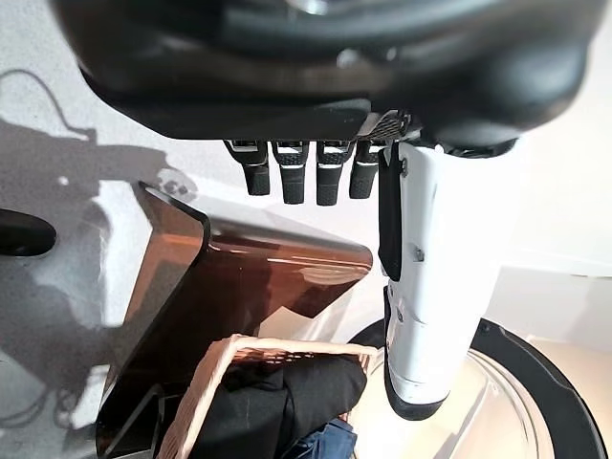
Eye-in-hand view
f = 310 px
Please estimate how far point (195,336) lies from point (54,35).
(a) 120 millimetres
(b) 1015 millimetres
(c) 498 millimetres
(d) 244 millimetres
c
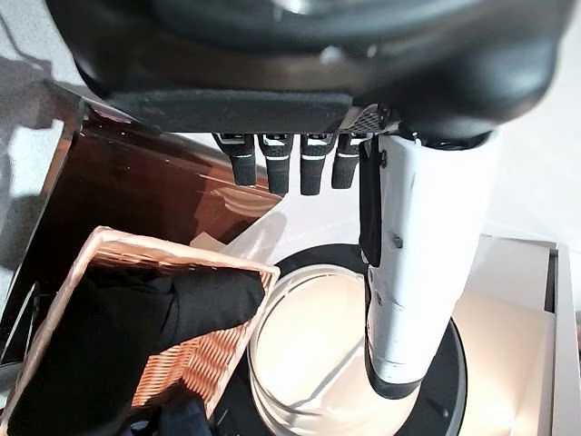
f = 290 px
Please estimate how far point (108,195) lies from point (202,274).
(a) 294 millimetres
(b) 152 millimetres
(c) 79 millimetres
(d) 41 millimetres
b
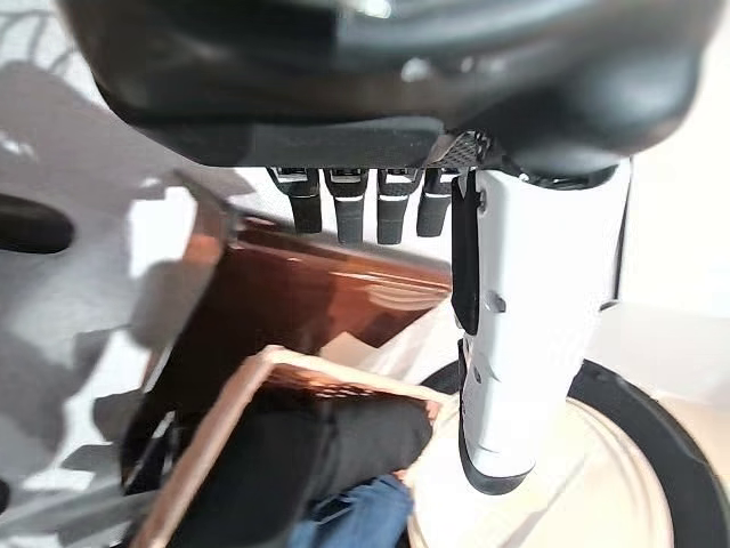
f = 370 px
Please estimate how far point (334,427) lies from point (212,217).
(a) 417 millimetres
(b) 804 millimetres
a
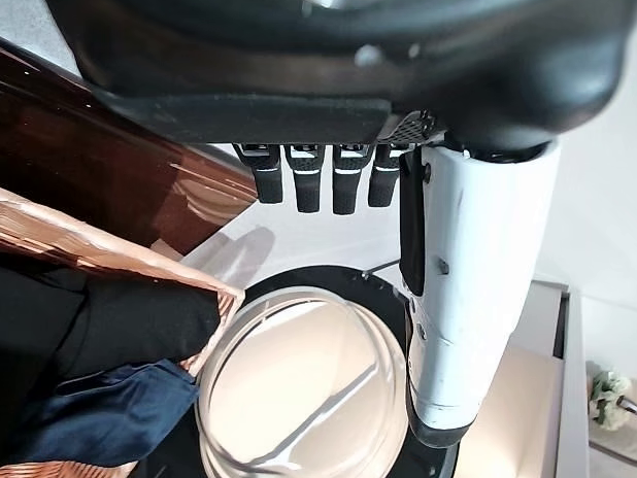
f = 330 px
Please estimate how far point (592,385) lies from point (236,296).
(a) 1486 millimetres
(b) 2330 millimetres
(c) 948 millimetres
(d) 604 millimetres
a
